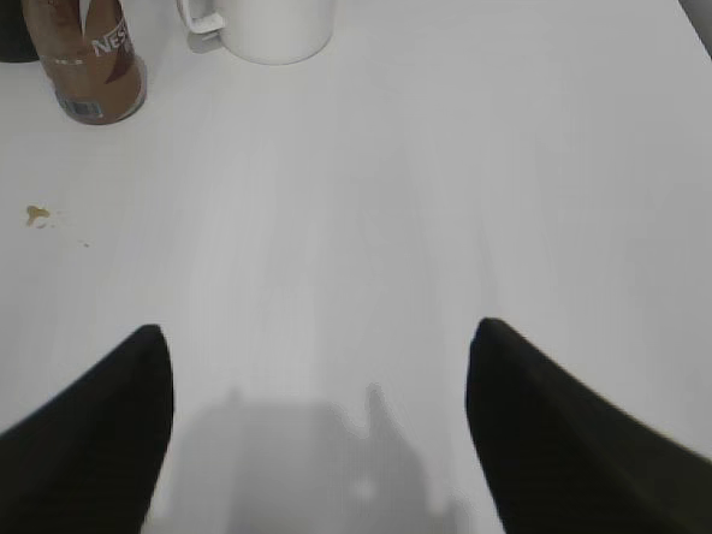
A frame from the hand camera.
Query: If the column index for the bottle at x=75, y=17 were accidentally copied from the white mug, would it be too large or too small, with columns numbered left to right?
Result: too large
Query: If I tell you to grab whichever is farther right in the image, which do you take, the bottle at x=75, y=17 or the white mug?
Result: the white mug
